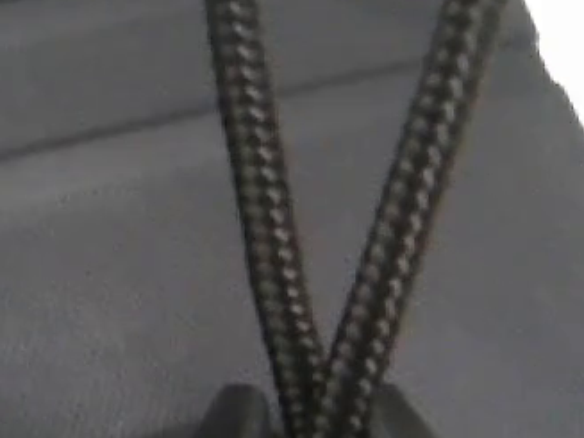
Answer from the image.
camera-to-spot at <411, 431> distance: 0.100 m.
the spot at <317, 388> camera distance: 0.106 m.
depth at the spot at <517, 108>: 0.211 m.
the spot at <147, 97> range from camera: 0.192 m.
true distance the spot at <317, 388> to the spot at <375, 424>: 0.008 m.
nearer item, the spot at <375, 424> vs the spot at <552, 385>: The spot at <375, 424>.
estimated depth of the spot at <522, 72>: 0.215 m.
